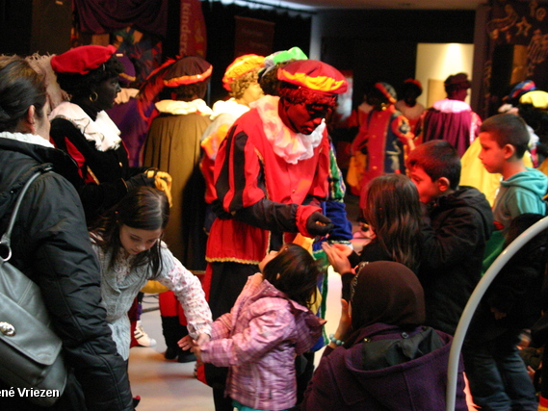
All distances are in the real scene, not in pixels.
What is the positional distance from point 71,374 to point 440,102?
560 centimetres

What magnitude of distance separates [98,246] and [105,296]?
0.16 meters

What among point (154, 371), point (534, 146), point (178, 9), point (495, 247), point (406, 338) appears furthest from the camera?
point (178, 9)

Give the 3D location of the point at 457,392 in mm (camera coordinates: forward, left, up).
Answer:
(1737, -496, -503)

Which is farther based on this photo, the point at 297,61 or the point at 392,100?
the point at 392,100

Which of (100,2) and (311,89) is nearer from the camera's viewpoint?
(311,89)

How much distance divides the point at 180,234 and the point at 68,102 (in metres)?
1.43

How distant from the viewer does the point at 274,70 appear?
2631 mm

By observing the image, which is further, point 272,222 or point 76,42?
point 76,42

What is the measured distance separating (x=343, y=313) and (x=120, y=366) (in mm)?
787

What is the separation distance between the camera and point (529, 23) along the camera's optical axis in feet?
28.0

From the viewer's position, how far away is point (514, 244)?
1469 mm

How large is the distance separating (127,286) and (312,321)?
0.66 meters

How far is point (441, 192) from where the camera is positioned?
2644mm

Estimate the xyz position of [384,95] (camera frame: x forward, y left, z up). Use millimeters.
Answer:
(6808, -1169, 1159)

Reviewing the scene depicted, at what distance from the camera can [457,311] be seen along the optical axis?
251cm

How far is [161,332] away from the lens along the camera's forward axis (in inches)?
157

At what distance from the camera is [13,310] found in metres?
1.33

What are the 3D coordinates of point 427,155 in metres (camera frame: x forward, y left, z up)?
(2.61, -0.62, 0.20)

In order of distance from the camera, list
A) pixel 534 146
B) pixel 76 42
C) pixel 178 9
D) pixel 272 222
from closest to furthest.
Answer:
pixel 272 222
pixel 534 146
pixel 76 42
pixel 178 9

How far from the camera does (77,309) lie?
1.38m

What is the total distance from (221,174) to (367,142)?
4960 millimetres

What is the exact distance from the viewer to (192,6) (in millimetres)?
7946
